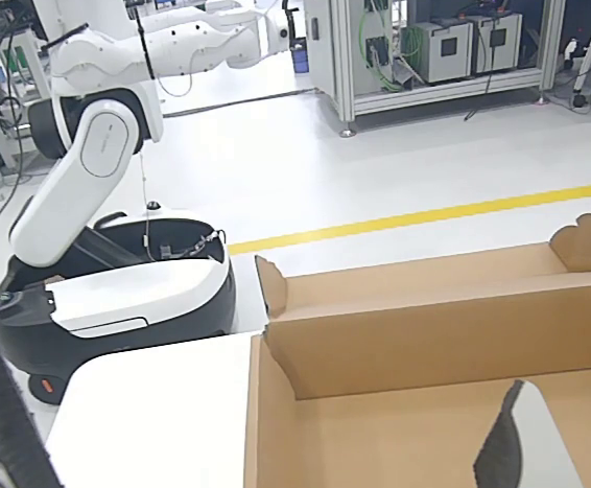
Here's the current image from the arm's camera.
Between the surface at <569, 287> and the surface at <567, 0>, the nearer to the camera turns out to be the surface at <569, 287>.
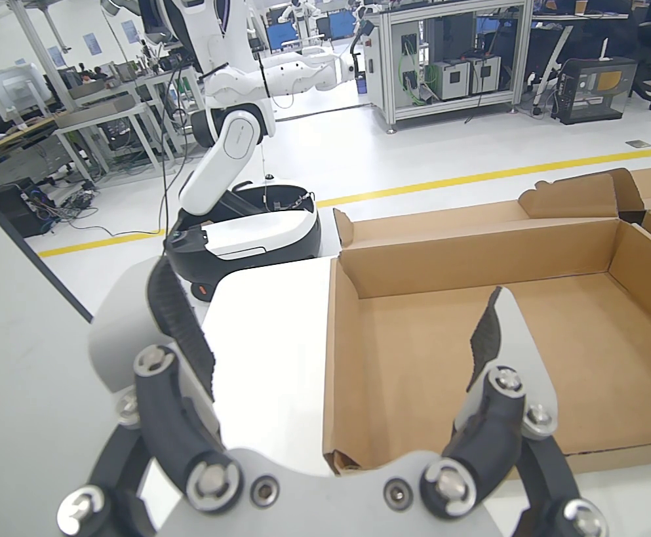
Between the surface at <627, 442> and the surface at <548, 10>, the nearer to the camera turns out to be the surface at <627, 442>.
